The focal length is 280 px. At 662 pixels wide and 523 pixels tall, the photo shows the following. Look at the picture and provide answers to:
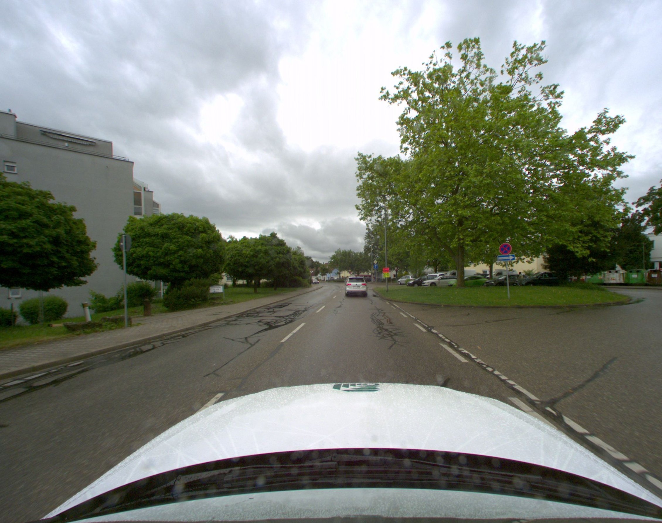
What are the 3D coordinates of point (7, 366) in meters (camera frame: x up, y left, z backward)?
(-2.08, 6.38, -6.08)

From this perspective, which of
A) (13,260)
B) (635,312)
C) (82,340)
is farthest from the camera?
(635,312)

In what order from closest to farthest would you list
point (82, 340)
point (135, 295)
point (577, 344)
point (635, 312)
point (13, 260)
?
1. point (577, 344)
2. point (82, 340)
3. point (13, 260)
4. point (635, 312)
5. point (135, 295)

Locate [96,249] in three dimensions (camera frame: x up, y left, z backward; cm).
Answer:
(45, 935, -1223)

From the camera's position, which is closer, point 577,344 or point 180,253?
point 577,344

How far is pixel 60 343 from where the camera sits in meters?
8.02

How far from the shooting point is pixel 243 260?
2551 centimetres

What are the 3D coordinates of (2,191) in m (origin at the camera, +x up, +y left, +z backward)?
(2.09, 10.06, -9.71)

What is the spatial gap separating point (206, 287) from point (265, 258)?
9251mm

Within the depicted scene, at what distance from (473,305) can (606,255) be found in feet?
44.9

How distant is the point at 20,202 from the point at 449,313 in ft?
49.9

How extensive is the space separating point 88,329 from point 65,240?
3649 millimetres

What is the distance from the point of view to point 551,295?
46.7 ft

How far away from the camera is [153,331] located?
935 cm

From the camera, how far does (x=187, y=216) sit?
794 inches

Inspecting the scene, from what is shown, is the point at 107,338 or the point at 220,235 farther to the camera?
the point at 220,235

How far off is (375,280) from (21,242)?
58.6m

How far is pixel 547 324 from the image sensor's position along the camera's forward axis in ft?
27.3

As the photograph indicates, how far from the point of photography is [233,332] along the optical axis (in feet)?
28.6

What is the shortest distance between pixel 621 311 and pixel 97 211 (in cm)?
3232

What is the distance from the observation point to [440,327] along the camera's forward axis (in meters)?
8.43

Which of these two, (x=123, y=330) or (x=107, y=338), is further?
(x=123, y=330)

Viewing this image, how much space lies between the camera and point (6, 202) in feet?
31.7
